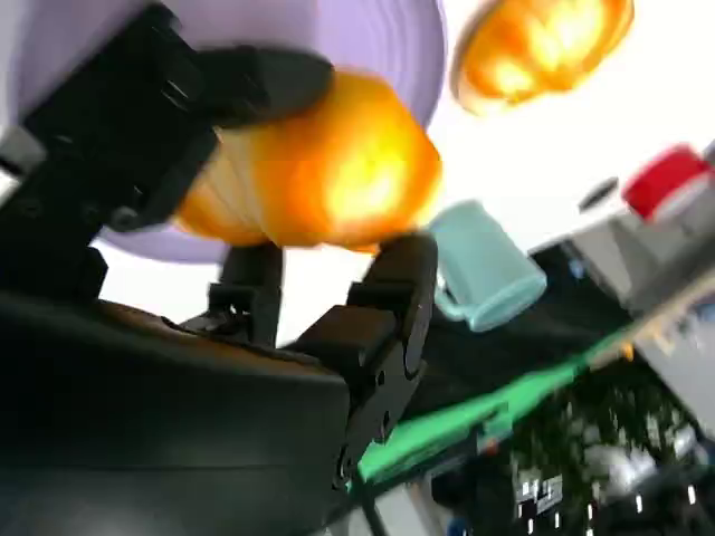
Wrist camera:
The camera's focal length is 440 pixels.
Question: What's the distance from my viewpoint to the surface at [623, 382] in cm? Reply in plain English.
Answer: Somewhere near 336.7 centimeters.

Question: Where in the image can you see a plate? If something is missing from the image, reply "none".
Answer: [336, 34]

